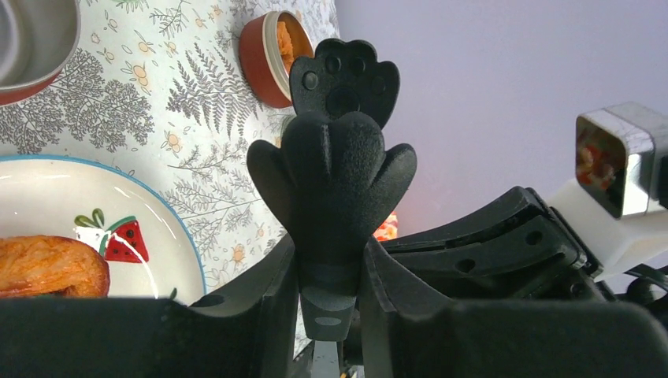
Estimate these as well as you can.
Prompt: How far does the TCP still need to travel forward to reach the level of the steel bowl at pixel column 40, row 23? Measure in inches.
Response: Close to 4.4in.

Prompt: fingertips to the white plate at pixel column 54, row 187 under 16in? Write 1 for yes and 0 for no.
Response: 1

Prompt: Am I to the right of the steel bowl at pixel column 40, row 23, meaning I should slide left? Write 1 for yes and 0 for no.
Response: 1

